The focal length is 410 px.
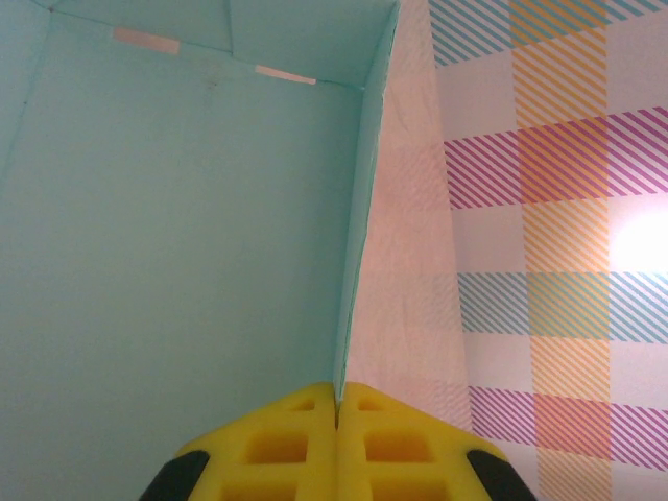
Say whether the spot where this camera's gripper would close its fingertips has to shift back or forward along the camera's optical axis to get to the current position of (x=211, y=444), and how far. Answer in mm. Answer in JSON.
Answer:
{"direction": "back", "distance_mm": 26}

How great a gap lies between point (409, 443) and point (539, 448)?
24.84 inches

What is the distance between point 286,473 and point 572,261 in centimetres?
51.9

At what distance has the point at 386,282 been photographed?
0.337 meters

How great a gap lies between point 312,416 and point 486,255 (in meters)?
0.502

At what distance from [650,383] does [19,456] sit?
60.6cm

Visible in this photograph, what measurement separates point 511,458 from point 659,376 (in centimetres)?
23.5

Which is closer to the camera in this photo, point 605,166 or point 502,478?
point 502,478

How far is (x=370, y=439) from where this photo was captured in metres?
0.071

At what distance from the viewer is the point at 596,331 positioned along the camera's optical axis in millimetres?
495

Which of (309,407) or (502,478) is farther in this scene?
(309,407)

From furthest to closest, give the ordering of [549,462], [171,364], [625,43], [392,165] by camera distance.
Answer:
[549,462] > [625,43] > [392,165] > [171,364]

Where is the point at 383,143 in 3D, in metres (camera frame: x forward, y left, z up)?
(0.337, -0.045, 0.089)

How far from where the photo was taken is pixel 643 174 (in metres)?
0.429

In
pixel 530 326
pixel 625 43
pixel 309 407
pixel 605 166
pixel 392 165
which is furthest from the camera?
pixel 530 326

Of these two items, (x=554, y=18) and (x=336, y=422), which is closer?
(x=336, y=422)

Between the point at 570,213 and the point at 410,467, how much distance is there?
1.628 ft

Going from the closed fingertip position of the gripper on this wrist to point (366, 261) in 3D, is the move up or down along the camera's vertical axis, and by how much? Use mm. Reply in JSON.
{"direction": "up", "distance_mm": 28}

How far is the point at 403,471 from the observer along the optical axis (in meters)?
0.060

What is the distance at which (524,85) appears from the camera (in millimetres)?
457

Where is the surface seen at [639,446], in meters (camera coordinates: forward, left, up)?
(0.512, -0.391, -0.245)

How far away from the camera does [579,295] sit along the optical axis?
493 millimetres

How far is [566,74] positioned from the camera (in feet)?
1.429

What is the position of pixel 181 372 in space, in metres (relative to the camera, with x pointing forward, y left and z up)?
(0.130, 0.047, -0.038)

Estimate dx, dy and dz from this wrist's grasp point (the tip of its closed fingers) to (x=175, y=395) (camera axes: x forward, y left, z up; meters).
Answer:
(0.036, 0.050, -0.010)

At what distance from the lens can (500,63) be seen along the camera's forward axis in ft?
1.513

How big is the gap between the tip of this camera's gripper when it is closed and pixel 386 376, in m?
0.252
